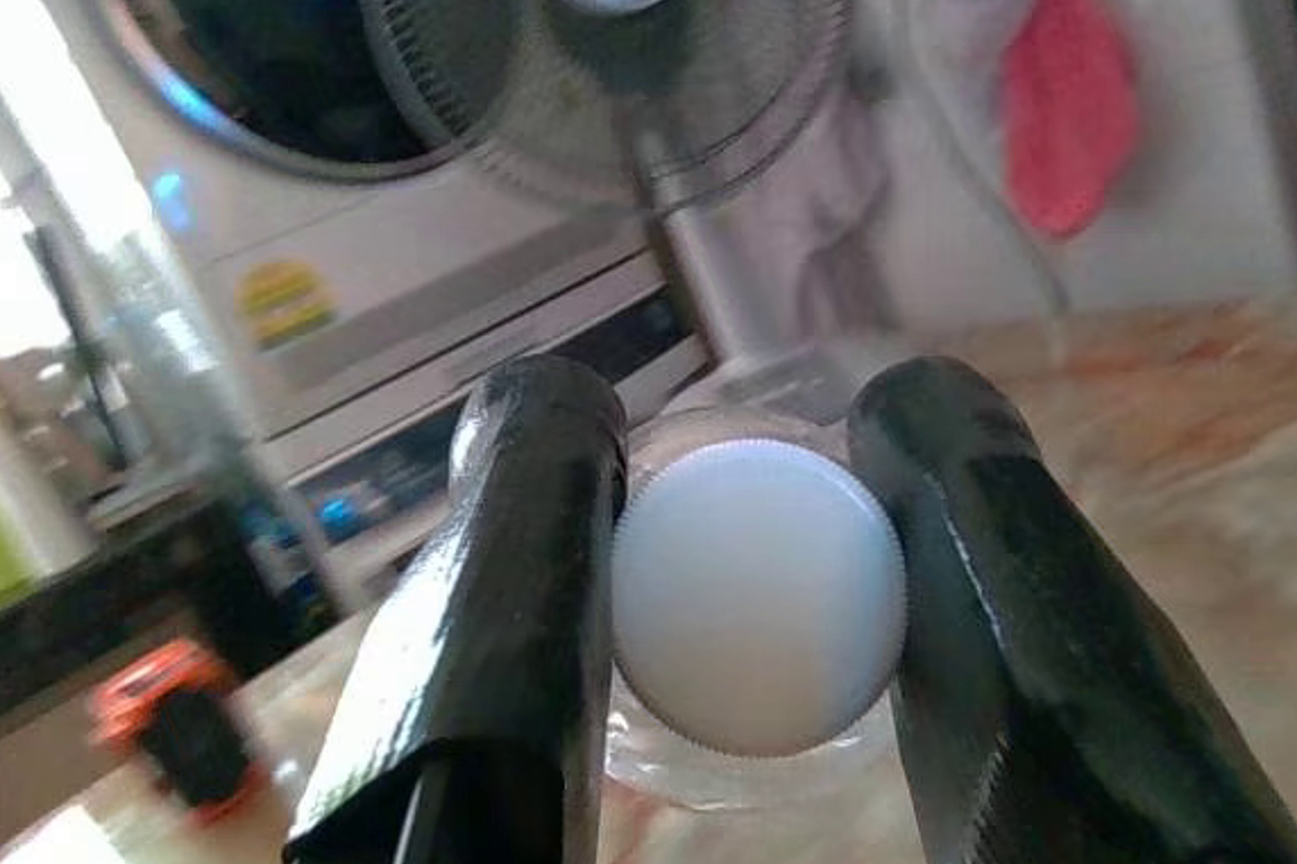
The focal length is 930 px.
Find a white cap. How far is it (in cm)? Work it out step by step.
Location: (758, 597)
Opposite edges: (759, 438), (759, 756)
Size in the image = 756 − 438 = 318 px
True size ≈ 2.7 cm
Depth = focal length × true size / size in the image = 930 × 2.7 / 318 = 7.9 cm
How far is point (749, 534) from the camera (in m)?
0.080
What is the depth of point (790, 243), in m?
1.098
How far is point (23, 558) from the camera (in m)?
0.973
